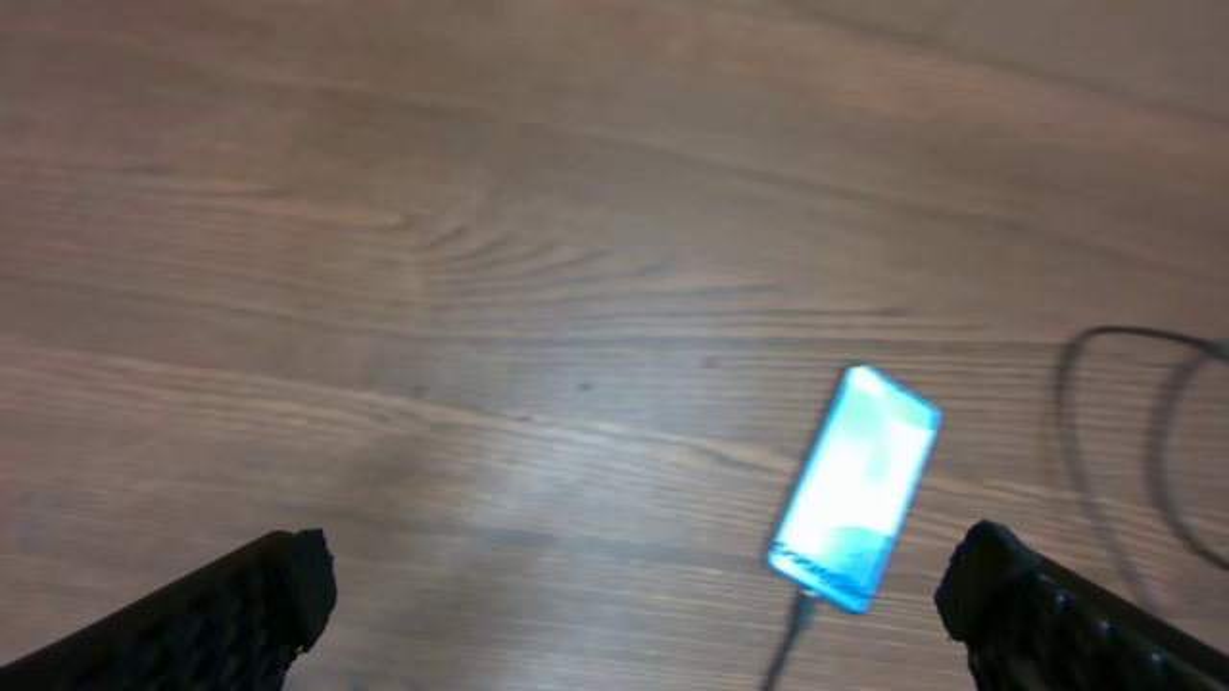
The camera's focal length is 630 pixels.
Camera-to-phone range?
The phone sits about 41.9 cm away.
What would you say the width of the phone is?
7.8 cm wide.
